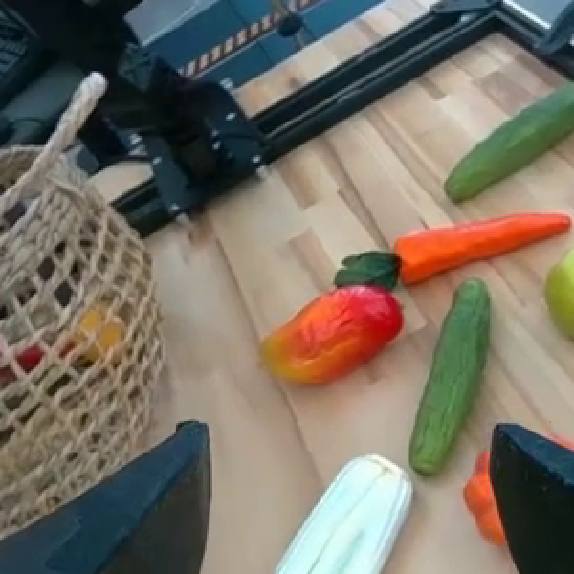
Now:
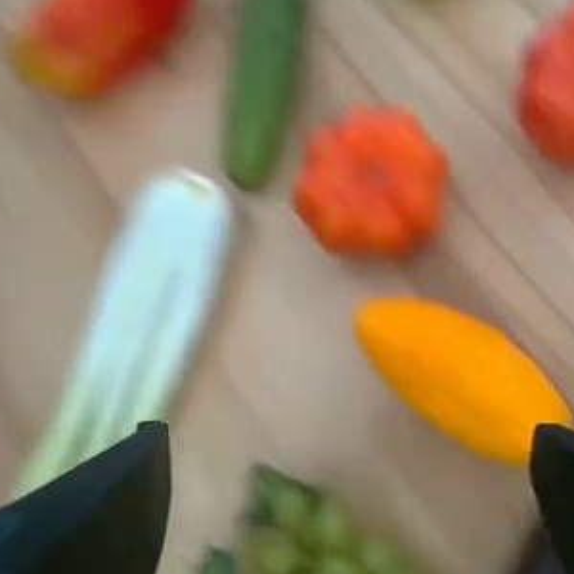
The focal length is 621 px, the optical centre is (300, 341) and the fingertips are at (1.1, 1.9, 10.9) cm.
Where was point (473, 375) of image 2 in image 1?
out of view
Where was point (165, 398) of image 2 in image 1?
out of view
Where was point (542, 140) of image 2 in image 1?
out of view
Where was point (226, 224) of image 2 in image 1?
[404, 503]
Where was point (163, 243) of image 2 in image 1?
[352, 511]
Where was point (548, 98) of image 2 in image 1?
out of view
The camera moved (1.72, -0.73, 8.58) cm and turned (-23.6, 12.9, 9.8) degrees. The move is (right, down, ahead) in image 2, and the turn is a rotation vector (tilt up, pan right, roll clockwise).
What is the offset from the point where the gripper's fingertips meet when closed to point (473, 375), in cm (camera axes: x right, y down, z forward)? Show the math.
In image 1: out of view, so can't triangulate
Depth ≈ 27.7 cm
Right of the camera = (x − centre x) × depth ÷ focal length = (473 − 300) × 27.7 ÷ 621 = 7.7 cm
Down from the camera = (y − centre y) × depth ÷ focal length = (375 − 341) × 27.7 ÷ 621 = 1.5 cm
From the fingertips = (right, down, depth) − fingertips = (7.7, 1.5, 27.7) − (1.1, 1.9, 10.9) = (6.6, -0.4, 16.8) cm
Is that point where the fingertips would close? no
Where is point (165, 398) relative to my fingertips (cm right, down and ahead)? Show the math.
In image 1: out of view, so can't triangulate
Depth ≈ 34.3 cm
Right of the camera = (x − centre x) × depth ÷ focal length = (165 − 300) × 34.3 ÷ 621 = -7.5 cm
Down from the camera = (y − centre y) × depth ÷ focal length = (398 − 341) × 34.3 ÷ 621 = 3.1 cm
From the fingertips = (right, down, depth) − fingertips = (-7.5, 3.1, 34.3) − (1.1, 1.9, 10.9) = (-8.6, 1.2, 23.4) cm
Is that point where the fingertips would close? no
